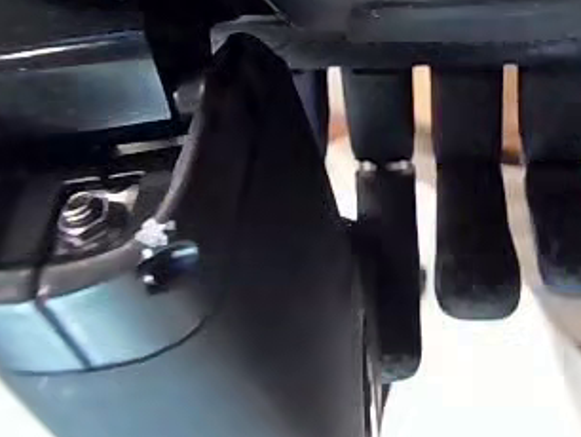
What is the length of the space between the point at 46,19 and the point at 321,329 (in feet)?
0.156

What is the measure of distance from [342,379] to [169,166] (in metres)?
0.041

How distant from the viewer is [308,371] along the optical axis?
7.4cm

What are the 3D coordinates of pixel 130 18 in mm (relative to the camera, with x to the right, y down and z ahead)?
(-16, -20, 57)

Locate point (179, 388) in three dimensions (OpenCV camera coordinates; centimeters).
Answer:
(-1.1, 1.7, 6.2)

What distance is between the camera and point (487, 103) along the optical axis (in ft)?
0.423

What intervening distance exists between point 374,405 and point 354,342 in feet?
0.151

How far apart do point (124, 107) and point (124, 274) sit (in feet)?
0.062

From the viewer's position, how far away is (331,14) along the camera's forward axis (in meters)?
0.062

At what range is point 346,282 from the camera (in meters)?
0.084

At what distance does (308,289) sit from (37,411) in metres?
0.031

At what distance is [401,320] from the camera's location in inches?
5.04

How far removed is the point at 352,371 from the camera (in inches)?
3.37

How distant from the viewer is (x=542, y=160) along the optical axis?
5.34 inches

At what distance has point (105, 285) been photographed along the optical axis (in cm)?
5.2

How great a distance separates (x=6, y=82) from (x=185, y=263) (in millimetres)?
27

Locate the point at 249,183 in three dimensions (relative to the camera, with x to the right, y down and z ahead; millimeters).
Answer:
(-4, -4, 64)

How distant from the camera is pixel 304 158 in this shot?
0.076 m
